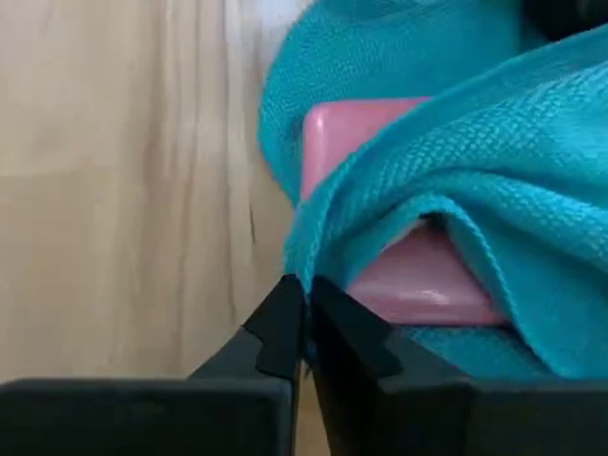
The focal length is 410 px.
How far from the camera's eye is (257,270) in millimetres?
124

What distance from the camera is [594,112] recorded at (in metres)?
0.11

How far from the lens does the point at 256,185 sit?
0.14m

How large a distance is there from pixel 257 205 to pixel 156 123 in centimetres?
5.3

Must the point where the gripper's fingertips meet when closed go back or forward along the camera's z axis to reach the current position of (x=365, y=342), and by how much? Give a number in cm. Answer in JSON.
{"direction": "back", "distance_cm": 3.9}

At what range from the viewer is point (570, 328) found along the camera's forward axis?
0.11 m

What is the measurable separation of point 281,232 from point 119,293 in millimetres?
53

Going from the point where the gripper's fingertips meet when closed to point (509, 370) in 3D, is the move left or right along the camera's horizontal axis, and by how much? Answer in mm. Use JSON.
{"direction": "right", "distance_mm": 50}

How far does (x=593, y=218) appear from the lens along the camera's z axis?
10.8 centimetres

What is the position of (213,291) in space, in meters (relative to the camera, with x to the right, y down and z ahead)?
(-0.027, 0.019, 0.121)

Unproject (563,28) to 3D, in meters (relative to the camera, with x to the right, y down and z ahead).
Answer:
(0.085, -0.066, 0.141)

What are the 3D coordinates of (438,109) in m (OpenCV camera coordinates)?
(0.038, -0.034, 0.119)

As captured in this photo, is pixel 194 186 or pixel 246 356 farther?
pixel 194 186

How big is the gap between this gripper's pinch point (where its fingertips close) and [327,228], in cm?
1.9

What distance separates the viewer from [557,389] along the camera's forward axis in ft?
0.12

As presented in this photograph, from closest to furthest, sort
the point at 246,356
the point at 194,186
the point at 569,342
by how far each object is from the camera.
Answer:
the point at 246,356 < the point at 569,342 < the point at 194,186

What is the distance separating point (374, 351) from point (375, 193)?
0.178 ft

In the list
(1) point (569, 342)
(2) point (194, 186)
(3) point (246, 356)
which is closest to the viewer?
(3) point (246, 356)

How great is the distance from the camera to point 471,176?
4.50 inches

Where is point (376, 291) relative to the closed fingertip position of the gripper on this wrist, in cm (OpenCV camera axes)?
(1.6, -0.2, 0.1)

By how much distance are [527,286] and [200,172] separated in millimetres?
104

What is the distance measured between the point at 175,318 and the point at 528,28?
6.18 inches

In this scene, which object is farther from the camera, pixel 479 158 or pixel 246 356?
pixel 479 158

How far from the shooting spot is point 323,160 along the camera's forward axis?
123mm

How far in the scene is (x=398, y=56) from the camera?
0.15 meters

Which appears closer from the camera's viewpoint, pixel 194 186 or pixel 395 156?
pixel 395 156

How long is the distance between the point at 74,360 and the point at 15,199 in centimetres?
6.3
